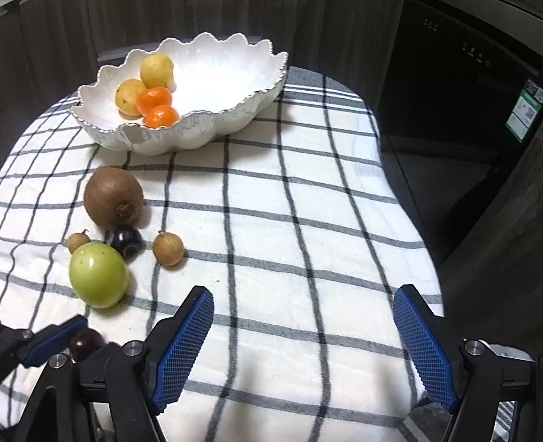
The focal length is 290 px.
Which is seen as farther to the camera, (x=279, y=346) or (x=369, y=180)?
(x=369, y=180)

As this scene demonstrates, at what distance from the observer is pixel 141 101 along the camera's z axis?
1.045ft

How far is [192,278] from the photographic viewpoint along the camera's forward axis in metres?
0.215

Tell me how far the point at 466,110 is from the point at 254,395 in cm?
53.4

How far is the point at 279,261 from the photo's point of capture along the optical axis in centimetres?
22.5

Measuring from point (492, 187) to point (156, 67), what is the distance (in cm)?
54.2

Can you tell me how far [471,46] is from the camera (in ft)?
1.136

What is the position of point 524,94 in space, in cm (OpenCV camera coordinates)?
(33.5, -17.0, 24.7)

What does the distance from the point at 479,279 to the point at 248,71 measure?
490 millimetres

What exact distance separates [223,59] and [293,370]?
0.430 m

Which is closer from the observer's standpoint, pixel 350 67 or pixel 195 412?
pixel 195 412

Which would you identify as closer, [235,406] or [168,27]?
[235,406]

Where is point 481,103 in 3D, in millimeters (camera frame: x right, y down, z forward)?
(342, -194, 357)

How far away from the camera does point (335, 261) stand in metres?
0.225

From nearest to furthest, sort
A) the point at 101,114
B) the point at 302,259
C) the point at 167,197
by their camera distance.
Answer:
1. the point at 302,259
2. the point at 167,197
3. the point at 101,114

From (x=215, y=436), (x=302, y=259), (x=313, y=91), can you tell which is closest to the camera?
(x=215, y=436)

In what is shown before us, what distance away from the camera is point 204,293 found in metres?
0.113

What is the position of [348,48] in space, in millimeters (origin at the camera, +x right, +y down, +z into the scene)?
(224, -529, 751)

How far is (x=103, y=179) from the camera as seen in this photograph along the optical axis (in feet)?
0.711

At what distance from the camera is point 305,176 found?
0.287 meters

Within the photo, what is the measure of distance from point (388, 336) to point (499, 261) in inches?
11.55

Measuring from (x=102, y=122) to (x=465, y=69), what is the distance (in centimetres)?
59.3

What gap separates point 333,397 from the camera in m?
0.158
